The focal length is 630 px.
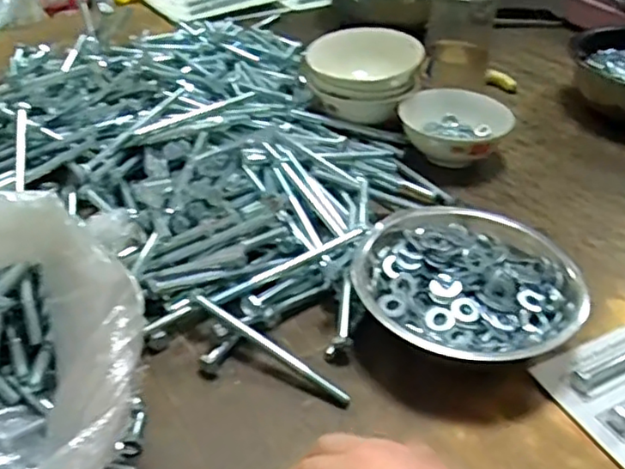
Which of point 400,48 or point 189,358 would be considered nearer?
point 189,358

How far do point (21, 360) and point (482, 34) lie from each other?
0.669 metres

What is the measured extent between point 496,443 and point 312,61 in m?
0.527

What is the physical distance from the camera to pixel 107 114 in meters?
0.752

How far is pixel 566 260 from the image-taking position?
21.50 inches

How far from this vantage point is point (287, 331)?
1.791ft

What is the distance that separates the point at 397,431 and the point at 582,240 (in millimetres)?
325

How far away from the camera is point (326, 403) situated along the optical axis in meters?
0.485

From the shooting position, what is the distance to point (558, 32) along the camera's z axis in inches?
46.57

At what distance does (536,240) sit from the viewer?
56.5 centimetres

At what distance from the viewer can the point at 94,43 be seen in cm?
82.5

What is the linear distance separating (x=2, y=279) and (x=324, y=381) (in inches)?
9.46

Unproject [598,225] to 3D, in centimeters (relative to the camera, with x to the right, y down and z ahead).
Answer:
(31.0, -1.0, 68.5)

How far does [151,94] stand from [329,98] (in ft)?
0.721

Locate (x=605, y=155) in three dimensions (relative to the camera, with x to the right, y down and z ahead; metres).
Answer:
(0.378, -0.102, 0.815)

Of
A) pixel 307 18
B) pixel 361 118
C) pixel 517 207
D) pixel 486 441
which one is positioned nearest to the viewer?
pixel 486 441

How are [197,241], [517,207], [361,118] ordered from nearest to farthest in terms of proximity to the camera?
[197,241]
[517,207]
[361,118]

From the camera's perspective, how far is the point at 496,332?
1.705ft

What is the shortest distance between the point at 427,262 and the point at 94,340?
300mm

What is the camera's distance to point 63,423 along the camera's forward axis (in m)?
0.369

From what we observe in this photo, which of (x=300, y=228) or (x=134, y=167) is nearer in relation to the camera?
(x=300, y=228)

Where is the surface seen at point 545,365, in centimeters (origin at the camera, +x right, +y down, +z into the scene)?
(18.9, 10.6, 51.4)

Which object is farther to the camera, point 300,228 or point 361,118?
point 361,118
